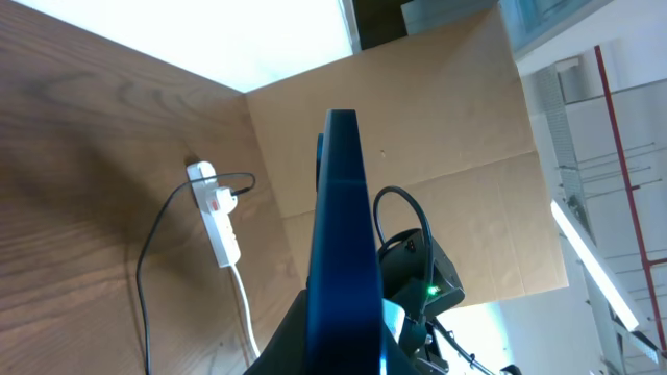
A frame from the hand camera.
How far away from the viewer does the spot at (616, 206) sit?
Answer:
The spot at (616, 206) has a depth from the camera of 2.7 m.
From the viewpoint of this shot, is the phone at (346, 250) under 0.1 m away? Write 1 for yes and 0 for no.
Answer:
1
In this photo, does the spot at (573, 85) lie less than 5 m from the point the shot was taken from? Write 1 for yes and 0 for no.
Answer:
1
Report the depth value at the spot at (129, 105).
Answer:
As far as I can tell, the spot at (129, 105) is 0.5 m from the camera.
Depth-wise, the spot at (109, 152) or the spot at (566, 158): which comes first?
Answer:
Between the spot at (566, 158) and the spot at (109, 152), the nearer to the camera turns out to be the spot at (109, 152).
